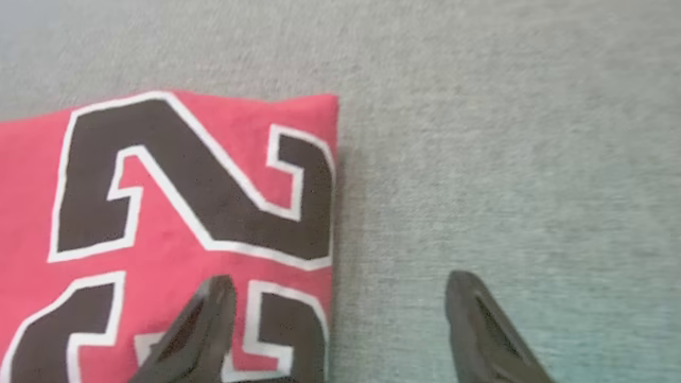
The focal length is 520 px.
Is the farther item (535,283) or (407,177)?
(407,177)

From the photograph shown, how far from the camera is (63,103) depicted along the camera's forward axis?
21.9 centimetres

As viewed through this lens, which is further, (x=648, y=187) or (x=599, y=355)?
(x=648, y=187)

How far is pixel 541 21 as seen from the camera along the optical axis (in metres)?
0.181

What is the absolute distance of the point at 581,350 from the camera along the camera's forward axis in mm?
115

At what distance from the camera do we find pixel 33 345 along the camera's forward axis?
0.362 ft

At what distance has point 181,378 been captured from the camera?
0.078 metres

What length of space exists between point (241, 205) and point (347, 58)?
9.0cm

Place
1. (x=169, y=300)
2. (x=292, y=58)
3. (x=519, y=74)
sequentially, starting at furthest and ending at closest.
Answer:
(x=292, y=58), (x=519, y=74), (x=169, y=300)

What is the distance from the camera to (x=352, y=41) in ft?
0.646

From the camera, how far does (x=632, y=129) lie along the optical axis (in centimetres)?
14.7

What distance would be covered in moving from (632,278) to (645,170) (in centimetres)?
3.3

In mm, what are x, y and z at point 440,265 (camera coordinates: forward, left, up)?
(135, -26, -19)

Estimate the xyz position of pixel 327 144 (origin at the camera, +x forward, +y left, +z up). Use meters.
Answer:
(0.143, 0.004, 0.012)

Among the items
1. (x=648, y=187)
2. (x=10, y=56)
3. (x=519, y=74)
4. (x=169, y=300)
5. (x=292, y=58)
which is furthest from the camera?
(x=10, y=56)

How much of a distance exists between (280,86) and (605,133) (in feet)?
0.348

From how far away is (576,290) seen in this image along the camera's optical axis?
4.86 inches

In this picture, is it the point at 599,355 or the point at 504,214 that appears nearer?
the point at 599,355

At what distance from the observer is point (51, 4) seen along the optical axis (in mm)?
291

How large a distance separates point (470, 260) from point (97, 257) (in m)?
0.091

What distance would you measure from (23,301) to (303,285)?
0.068m

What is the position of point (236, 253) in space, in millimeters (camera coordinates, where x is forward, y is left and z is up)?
(114, 23, -14)

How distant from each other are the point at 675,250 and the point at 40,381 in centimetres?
14.8
